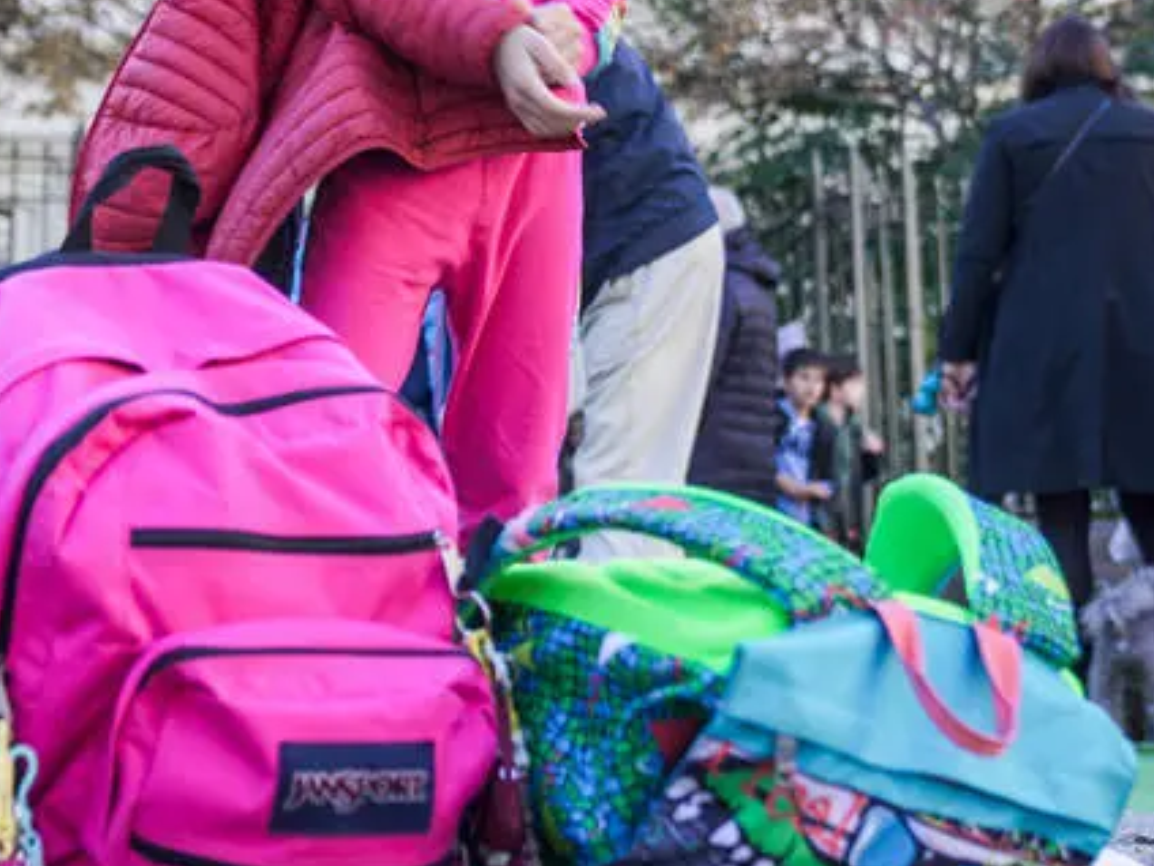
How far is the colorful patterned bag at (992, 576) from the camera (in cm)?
189.4
